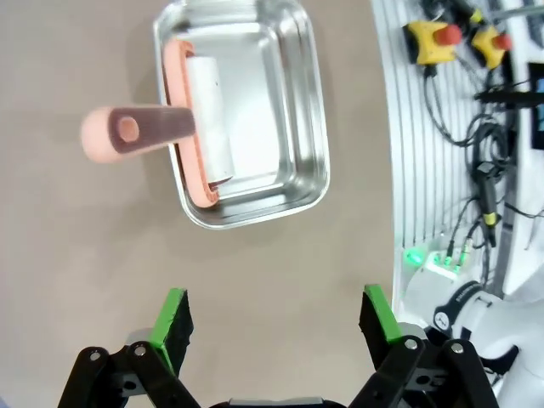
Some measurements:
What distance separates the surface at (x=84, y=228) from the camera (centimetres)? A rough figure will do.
25 centimetres
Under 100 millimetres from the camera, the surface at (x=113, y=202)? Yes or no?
no
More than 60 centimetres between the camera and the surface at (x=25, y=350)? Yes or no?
no
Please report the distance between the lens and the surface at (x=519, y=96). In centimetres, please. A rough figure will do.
41 centimetres
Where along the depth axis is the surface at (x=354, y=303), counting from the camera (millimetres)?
379 millimetres
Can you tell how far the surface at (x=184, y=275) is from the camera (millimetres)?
297 millimetres
